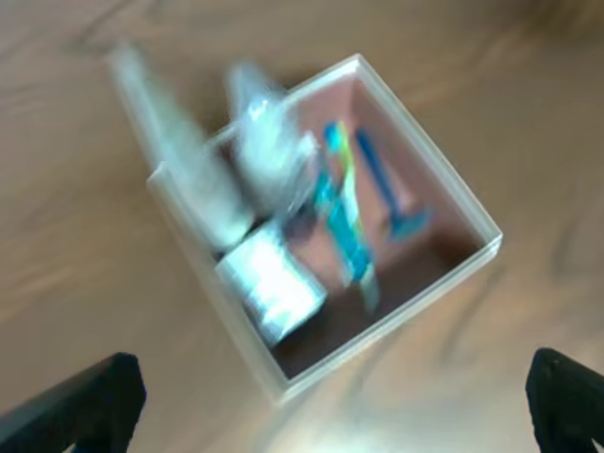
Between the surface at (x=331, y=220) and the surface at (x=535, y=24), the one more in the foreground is the surface at (x=331, y=220).
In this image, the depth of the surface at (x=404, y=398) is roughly 350 millimeters.
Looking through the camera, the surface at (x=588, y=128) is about 411 millimeters away.
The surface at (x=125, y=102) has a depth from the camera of 441 millimeters.
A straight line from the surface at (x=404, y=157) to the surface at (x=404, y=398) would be 210 millimeters long.
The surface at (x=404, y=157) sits 354 millimeters from the camera.
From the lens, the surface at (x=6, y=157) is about 429 millimeters away.
